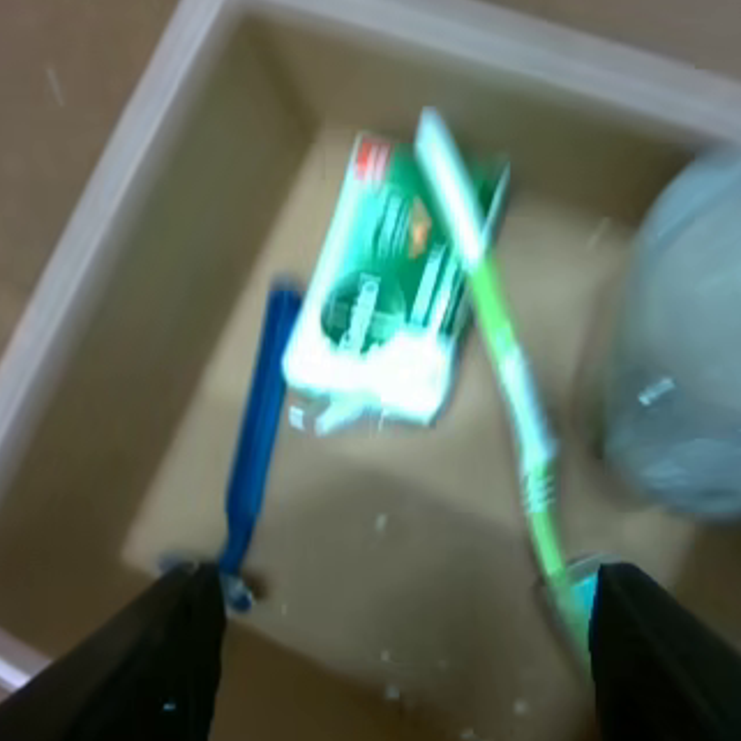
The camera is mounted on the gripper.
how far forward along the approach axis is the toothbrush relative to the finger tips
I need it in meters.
0.179
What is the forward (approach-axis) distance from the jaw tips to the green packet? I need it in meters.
0.161
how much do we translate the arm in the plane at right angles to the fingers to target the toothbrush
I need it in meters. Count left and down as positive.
(-0.014, -0.022)
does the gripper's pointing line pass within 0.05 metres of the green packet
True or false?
true
